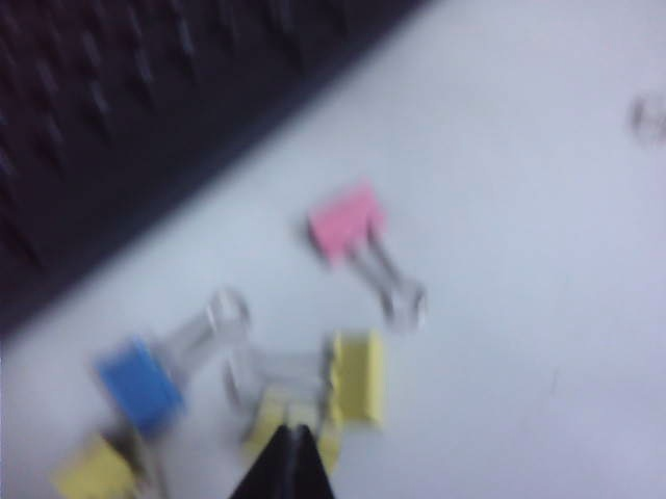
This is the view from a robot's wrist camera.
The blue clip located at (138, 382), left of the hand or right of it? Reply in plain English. Looks like left.
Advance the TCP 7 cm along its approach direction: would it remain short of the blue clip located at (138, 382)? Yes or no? No.
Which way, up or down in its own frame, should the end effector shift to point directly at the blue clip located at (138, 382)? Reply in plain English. Move down.
